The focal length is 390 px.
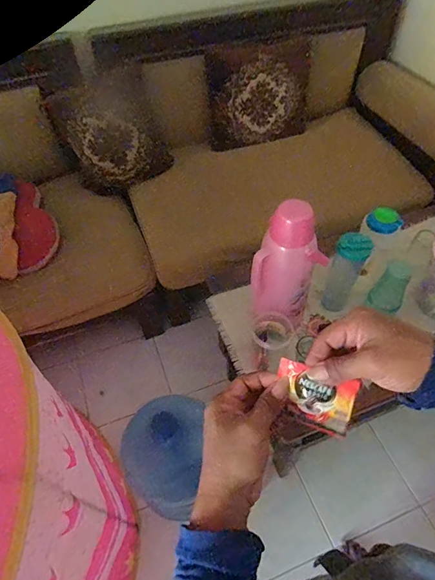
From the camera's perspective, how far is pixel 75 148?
1.318 m

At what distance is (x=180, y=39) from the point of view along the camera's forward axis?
1.349m

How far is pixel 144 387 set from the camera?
1.490 m

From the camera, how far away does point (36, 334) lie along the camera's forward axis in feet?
4.310

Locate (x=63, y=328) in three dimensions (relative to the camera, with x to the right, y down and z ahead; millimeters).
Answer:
(-543, 136, 1371)

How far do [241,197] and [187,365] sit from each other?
706mm

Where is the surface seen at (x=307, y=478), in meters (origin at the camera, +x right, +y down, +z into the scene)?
(0.270, 0.565, 1.167)

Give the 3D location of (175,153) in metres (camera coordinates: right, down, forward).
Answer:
(-0.160, -0.517, 1.470)

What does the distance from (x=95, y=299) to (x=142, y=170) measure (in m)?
0.500

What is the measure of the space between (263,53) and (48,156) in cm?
82.0

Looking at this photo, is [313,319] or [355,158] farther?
[355,158]

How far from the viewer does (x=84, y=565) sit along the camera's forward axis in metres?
0.707

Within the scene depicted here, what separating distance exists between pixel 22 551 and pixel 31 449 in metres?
0.122

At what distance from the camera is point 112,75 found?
4.373ft

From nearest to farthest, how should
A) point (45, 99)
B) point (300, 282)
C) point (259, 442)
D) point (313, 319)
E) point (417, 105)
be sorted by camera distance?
point (259, 442)
point (300, 282)
point (313, 319)
point (45, 99)
point (417, 105)

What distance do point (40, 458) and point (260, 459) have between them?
39.5cm

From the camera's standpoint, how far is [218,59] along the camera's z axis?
138.1cm

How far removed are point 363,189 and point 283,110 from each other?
16.75 inches

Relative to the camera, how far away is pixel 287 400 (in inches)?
14.64

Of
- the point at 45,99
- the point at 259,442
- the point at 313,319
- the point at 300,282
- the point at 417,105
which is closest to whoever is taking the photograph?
the point at 259,442

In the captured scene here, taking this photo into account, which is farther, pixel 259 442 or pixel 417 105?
pixel 417 105

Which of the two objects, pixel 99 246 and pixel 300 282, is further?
pixel 99 246

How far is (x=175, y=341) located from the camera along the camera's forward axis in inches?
61.10
